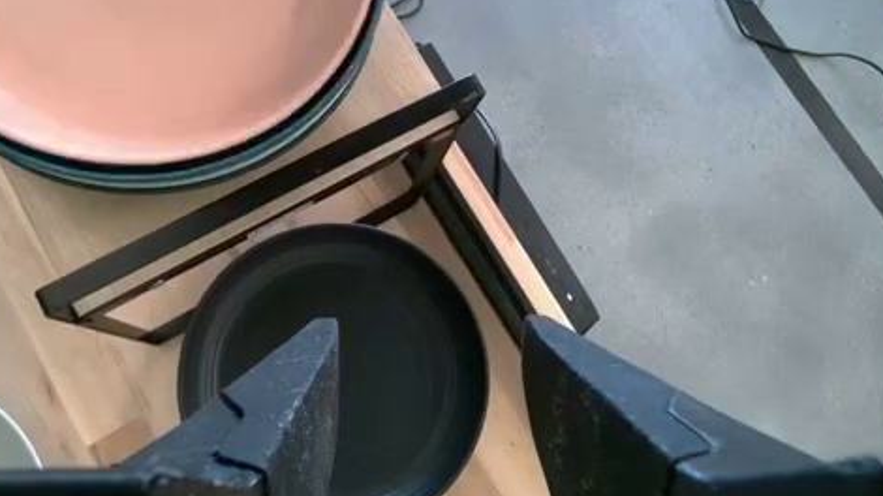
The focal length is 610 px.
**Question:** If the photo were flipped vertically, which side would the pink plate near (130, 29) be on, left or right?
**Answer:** left

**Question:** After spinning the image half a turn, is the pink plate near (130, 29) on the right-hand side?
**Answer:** yes

